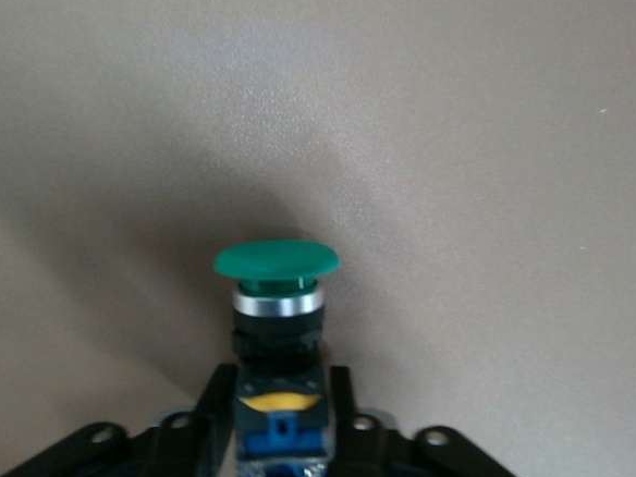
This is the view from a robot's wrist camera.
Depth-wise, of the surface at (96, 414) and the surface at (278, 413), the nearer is the surface at (278, 413).
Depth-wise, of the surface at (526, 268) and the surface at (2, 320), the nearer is the surface at (2, 320).
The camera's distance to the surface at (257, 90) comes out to 14.0 centimetres.
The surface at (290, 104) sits 14.2 centimetres from the camera.
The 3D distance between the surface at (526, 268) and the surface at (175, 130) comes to 13.8 centimetres.
